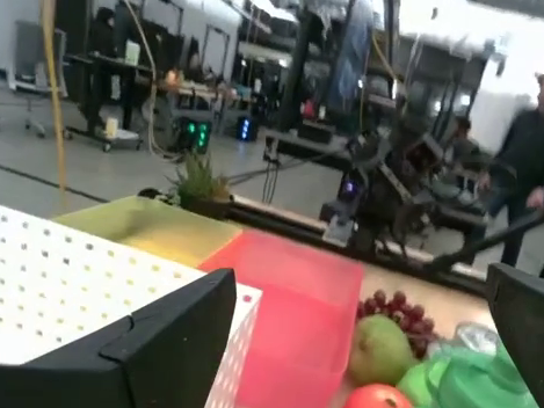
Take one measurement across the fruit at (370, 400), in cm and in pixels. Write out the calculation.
Physical span ≈ 5.0 cm
Edge pixels: (347, 400), (407, 400)
Apparent span = 407 − 347 = 60 px
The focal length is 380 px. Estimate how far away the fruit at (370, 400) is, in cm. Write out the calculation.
Distance from the camera = focal length × physical span / apparent span = 380 × 5.0 / 60 = 31.7 cm
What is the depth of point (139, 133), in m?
4.46
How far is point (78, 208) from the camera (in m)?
2.61
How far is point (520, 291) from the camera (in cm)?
9.0
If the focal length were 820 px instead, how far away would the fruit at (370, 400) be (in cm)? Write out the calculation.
Distance from the camera = focal length × physical span / apparent span = 820 × 5.0 / 60 = 68.3 cm
